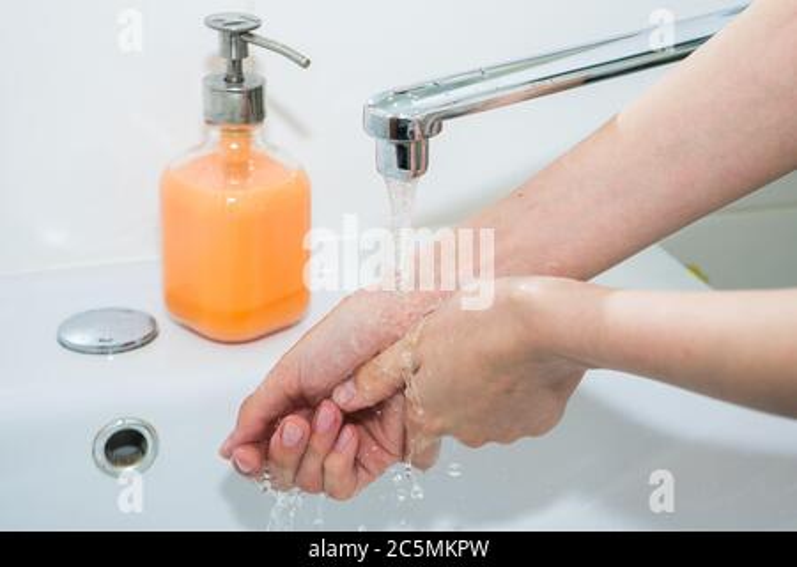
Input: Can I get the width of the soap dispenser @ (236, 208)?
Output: around 76 mm
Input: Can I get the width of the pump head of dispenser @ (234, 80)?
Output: around 55 mm
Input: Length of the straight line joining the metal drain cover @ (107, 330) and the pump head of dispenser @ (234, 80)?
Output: around 157 mm
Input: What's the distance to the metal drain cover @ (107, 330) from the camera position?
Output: around 943 mm
